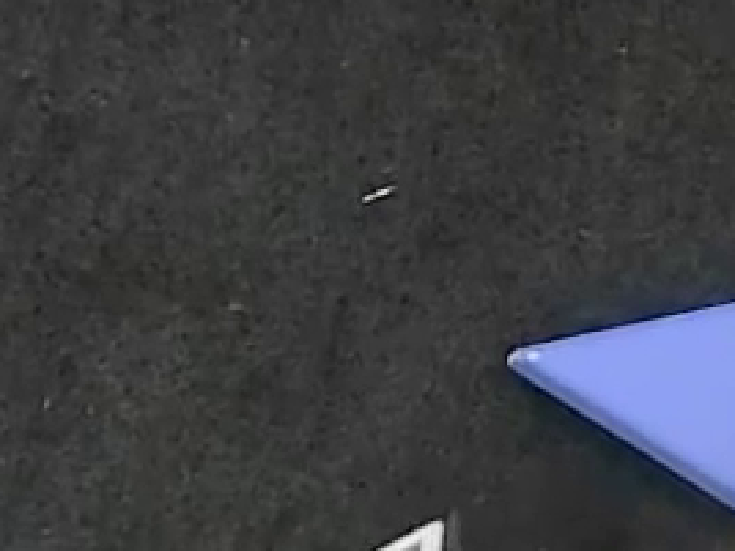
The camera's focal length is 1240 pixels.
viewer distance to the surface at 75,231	16.6 centimeters
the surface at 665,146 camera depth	17.1 centimeters
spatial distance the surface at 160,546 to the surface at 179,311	3.0 centimeters
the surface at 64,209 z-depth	16.7 centimeters
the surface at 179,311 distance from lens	16.4 centimeters
